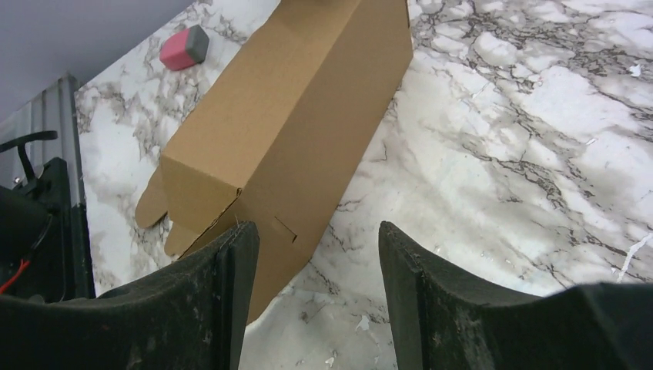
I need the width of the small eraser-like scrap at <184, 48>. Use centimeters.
6.0 cm
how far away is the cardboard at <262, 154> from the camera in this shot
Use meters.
0.145 m
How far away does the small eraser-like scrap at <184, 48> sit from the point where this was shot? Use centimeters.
36.9 cm
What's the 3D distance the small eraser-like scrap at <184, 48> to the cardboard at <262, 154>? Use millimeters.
295 mm
